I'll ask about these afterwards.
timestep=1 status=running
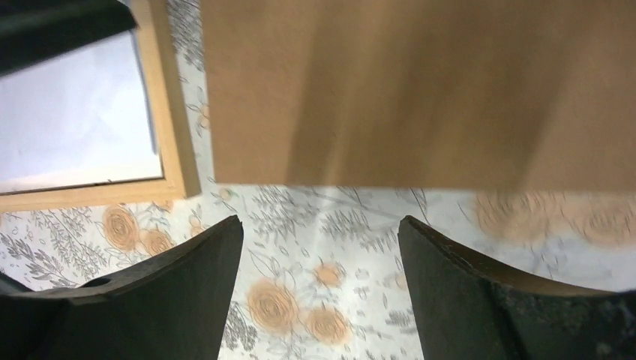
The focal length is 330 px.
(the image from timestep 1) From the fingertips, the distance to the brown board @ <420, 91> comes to 90 mm.
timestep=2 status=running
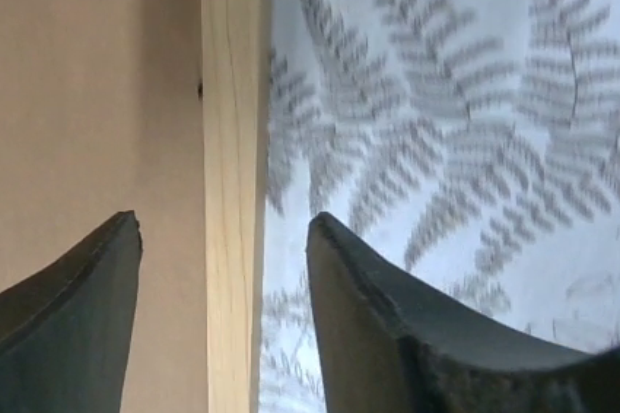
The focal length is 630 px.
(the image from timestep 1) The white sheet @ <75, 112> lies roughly 235 mm from the fingertips.
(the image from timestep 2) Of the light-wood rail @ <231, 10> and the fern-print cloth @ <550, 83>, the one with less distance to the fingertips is the light-wood rail.
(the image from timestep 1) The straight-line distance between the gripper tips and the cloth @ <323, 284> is 83 mm.
